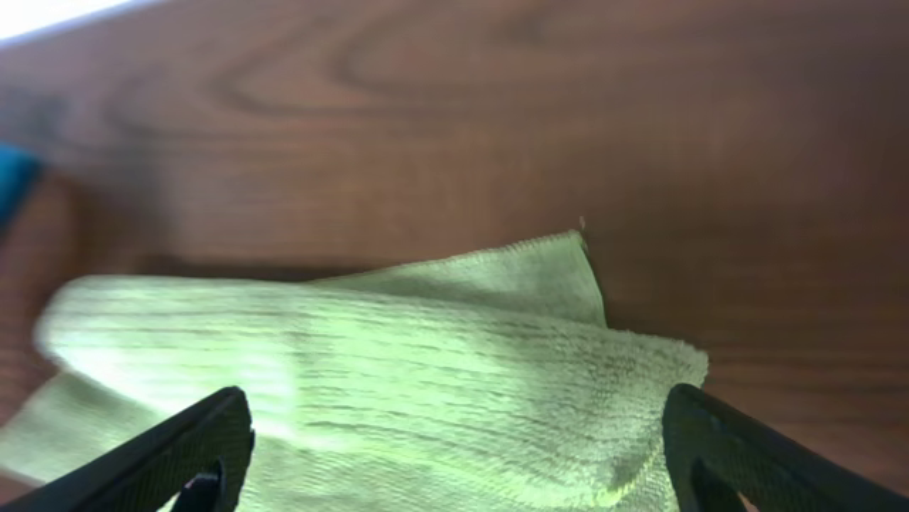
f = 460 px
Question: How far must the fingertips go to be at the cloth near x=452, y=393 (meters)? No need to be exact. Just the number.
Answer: 0.09

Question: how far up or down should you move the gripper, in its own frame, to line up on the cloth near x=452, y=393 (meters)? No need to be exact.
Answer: 0.05 down

